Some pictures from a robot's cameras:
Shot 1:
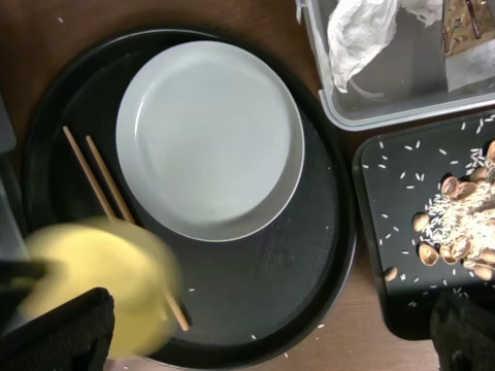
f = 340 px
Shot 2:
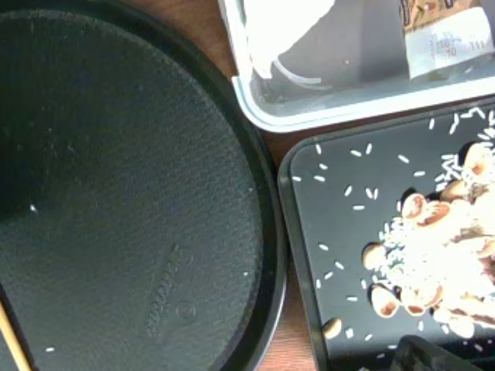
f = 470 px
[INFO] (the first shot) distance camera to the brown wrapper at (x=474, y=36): 198 mm.
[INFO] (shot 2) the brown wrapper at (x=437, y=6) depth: 236 mm.
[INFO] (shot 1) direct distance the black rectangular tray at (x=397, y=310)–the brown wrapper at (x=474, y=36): 249 mm.
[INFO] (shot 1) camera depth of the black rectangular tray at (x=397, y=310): 319 mm.
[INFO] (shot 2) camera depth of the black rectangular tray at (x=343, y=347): 344 mm.
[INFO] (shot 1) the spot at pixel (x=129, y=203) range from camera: 375 mm.
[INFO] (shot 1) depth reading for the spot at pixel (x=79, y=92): 361 mm.
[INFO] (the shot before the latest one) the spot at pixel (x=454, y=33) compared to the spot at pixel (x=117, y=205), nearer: The spot at pixel (x=454, y=33).
